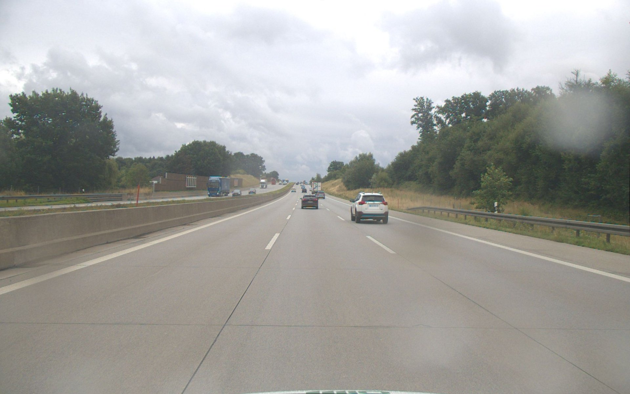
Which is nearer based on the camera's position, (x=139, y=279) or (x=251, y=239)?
(x=139, y=279)

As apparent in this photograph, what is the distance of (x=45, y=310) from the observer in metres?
6.89

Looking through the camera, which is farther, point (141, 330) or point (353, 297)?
point (353, 297)

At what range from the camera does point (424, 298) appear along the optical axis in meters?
8.09

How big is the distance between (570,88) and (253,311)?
2263 inches

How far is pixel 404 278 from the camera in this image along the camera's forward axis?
998 centimetres

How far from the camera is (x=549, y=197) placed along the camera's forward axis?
2372 inches

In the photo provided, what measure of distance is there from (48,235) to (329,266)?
666 cm

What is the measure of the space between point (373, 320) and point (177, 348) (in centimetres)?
242

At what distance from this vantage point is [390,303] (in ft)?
24.8

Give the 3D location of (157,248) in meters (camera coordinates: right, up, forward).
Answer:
(-4.53, -1.44, 14.79)

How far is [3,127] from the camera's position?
207ft

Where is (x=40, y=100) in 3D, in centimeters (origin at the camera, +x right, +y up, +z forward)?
(-3667, 1166, 6953)

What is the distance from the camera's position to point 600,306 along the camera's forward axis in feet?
25.2

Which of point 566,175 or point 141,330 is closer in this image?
point 141,330

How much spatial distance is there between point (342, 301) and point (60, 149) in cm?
7077

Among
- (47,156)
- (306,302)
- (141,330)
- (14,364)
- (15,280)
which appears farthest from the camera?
(47,156)

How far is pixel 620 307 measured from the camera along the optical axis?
25.0 ft

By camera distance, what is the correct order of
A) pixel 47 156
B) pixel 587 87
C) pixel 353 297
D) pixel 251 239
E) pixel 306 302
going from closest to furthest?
1. pixel 306 302
2. pixel 353 297
3. pixel 251 239
4. pixel 587 87
5. pixel 47 156

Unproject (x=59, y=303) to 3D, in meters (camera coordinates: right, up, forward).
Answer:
(-3.57, -1.44, 7.26)

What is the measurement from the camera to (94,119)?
7275 cm

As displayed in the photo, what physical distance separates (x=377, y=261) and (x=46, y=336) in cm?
805

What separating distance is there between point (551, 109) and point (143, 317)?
58034 millimetres
